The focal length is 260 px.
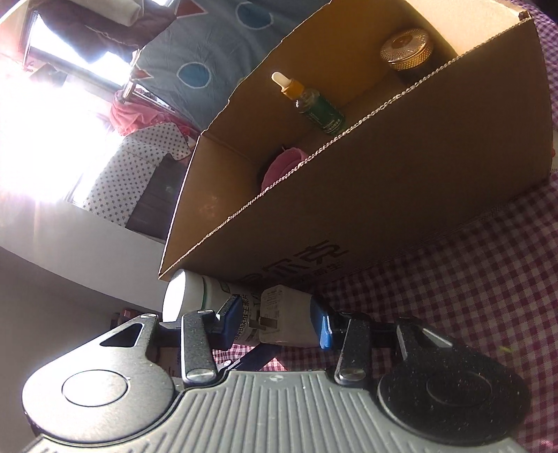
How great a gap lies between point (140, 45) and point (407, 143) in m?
1.170

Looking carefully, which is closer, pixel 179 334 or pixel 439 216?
pixel 179 334

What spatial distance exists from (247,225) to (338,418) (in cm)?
10.8

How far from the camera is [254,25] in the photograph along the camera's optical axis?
40.32 inches

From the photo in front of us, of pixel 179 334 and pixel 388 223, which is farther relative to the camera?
pixel 388 223

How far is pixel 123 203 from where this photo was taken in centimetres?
95.5

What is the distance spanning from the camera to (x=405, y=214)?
125mm

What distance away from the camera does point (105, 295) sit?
0.769 metres

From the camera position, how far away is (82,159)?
1401mm

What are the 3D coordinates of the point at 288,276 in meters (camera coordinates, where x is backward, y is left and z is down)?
(-0.200, -0.009, 0.030)

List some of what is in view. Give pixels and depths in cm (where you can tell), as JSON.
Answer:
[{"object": "charger", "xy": [283, 314], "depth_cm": 17.0}, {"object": "gold lid", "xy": [406, 48], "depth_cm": 16.0}, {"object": "pink lid", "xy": [283, 167]}, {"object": "green dropper bottle", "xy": [318, 111], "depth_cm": 23.9}, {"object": "box", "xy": [383, 196], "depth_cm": 11.3}]

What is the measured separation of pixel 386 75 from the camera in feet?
0.746

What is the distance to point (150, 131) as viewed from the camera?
1124 millimetres

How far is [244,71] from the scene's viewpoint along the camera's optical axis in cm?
128.3

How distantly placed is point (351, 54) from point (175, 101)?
5.237ft

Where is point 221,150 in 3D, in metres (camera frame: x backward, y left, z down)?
(-0.327, 0.073, -0.115)

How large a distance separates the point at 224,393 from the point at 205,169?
0.936 ft
